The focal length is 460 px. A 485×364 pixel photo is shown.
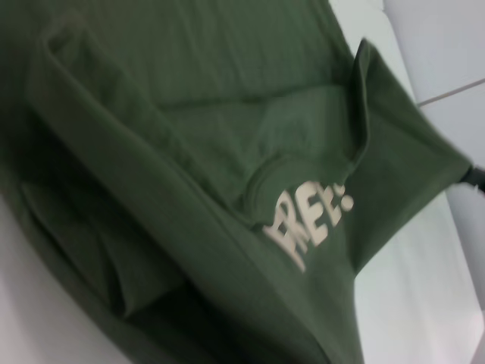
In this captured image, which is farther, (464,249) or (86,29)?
(464,249)

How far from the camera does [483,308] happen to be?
81.0cm

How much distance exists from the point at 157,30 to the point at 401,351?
1.292ft

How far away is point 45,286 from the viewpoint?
0.676ft

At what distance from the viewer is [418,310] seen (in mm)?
560

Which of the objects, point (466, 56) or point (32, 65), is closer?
point (32, 65)

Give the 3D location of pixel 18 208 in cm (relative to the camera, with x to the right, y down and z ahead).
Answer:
(-9.6, 1.0, 20.5)

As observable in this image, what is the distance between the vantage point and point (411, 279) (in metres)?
0.576

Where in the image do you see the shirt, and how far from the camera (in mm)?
(190, 114), 315 mm

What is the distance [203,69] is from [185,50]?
0.019 meters

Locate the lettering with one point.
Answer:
(310, 224)

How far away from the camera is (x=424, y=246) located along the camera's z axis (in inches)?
25.91

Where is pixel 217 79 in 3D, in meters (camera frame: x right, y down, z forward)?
(-0.015, -0.081, 0.353)

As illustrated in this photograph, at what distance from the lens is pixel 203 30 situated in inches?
14.01

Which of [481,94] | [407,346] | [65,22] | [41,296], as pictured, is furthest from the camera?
[481,94]

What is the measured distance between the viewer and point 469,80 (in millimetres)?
808

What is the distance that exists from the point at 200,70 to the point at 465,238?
0.688m

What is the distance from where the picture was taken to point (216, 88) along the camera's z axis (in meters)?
0.349

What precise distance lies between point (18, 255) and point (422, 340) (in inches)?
19.05
